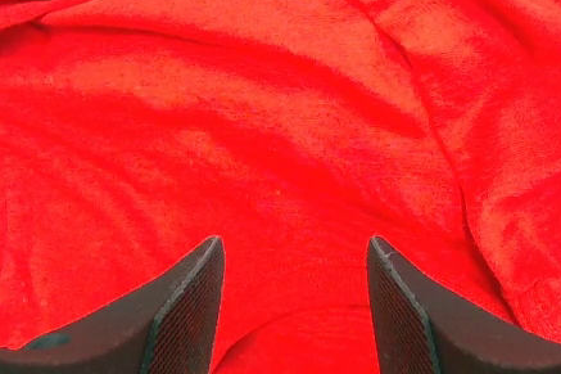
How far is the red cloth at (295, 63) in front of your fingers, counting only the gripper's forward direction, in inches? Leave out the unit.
3.5
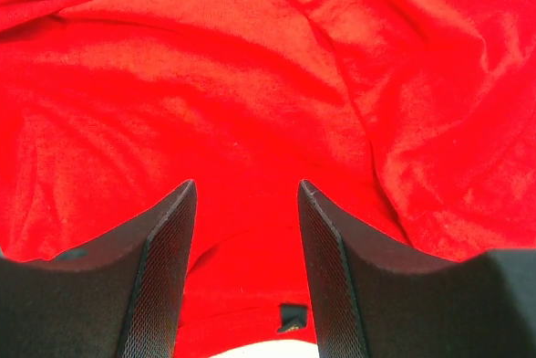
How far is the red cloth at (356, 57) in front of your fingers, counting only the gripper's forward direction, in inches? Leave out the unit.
3.2
